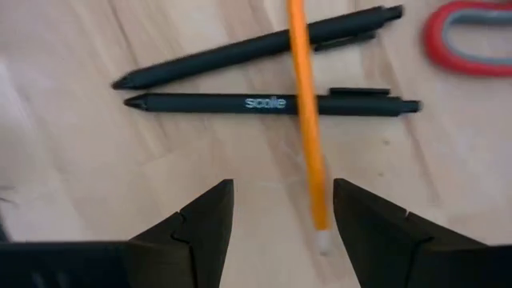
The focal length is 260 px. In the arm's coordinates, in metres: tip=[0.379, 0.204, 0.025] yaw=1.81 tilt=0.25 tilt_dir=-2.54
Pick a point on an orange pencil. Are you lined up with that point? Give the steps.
Orange pencil: at (307, 120)
Going straight down, the gripper lands at: (281, 174)
Gap right in the image ≈ 0.011 m
Gap up in the image ≈ 0.028 m
Image right, in the arm's axes = (cos(yaw), sin(yaw)) = (cos(1.81), sin(1.81)) = (-0.237, 0.972)
Image up, in the arm's axes = (-sin(yaw), cos(yaw)) = (-0.972, -0.237)
Move = gap right · image right + gap up · image up = 0.011 · (-0.237, 0.972) + 0.028 · (-0.972, -0.237) = (-0.030, 0.004) m
Target = tip + move = (0.379, 0.204) + (-0.030, 0.004) = (0.349, 0.208) m
Length of the move = √((-0.030)² + 0.004²) = 0.030 m
Lined up (within 0.02 m)? 0.030 ≥ 0.02, so no
